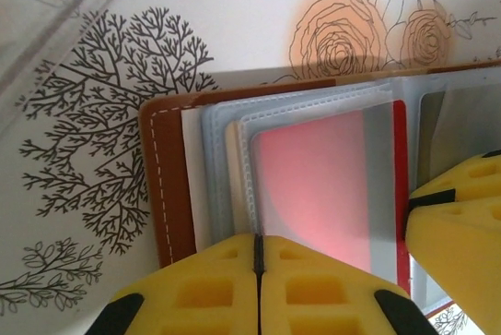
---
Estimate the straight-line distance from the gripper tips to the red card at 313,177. 2.5 centimetres.
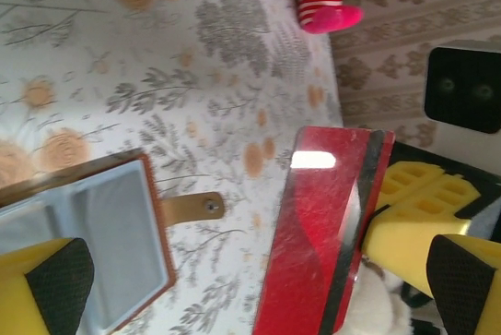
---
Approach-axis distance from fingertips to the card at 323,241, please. 2.3 centimetres.
